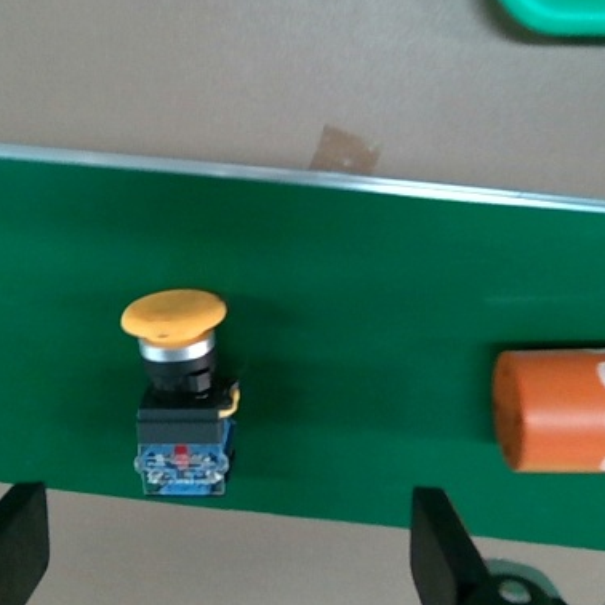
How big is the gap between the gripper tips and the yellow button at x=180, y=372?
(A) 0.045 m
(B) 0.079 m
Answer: B
